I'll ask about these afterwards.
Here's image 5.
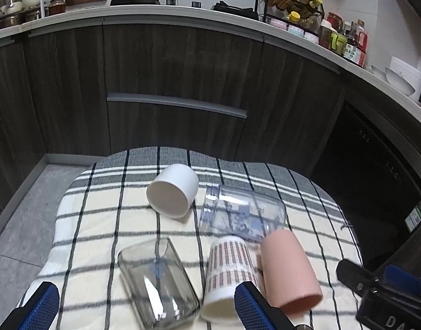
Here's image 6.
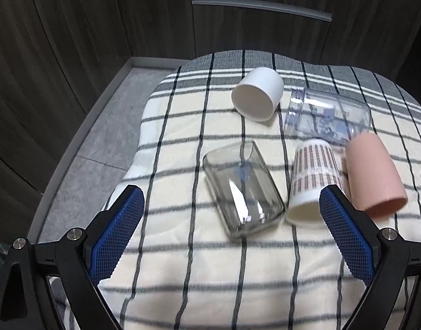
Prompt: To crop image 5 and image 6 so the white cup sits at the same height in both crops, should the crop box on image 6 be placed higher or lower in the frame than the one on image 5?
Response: higher

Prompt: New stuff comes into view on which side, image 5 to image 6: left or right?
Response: left

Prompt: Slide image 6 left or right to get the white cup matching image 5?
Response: left

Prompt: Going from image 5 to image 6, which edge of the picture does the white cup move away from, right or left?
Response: left

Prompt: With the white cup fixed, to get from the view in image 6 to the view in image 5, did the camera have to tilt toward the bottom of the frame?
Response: no

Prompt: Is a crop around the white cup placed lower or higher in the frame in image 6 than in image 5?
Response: higher

